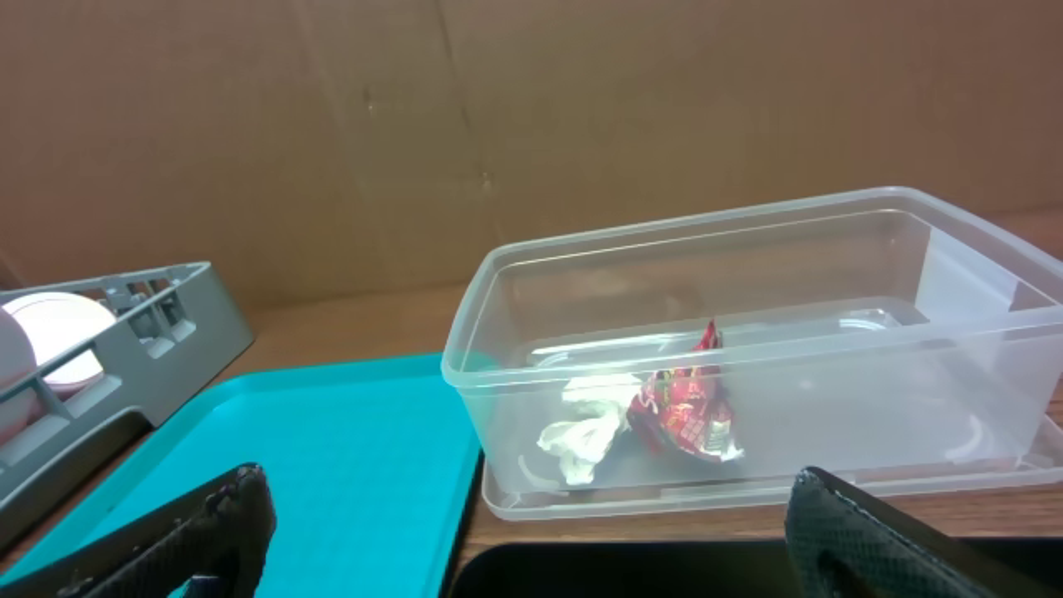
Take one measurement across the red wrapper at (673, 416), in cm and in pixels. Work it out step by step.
Physical size: about 5.2 cm
Opposite edges: (630, 420), (731, 412)
Size in the image = sqrt((731 - 630)^2 + (420 - 412)^2) = 101 px
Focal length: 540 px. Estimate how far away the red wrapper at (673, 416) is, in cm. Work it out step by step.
Distance = focal length * physical size / size in the image = 540 * 5.2 / 101 = 27.8 cm
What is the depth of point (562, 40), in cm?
52.1
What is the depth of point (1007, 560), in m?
0.213
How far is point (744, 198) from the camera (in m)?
0.570
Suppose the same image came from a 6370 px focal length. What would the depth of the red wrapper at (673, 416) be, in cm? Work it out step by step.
Distance = focal length * physical size / size in the image = 6370 * 5.2 / 101 = 328.0 cm
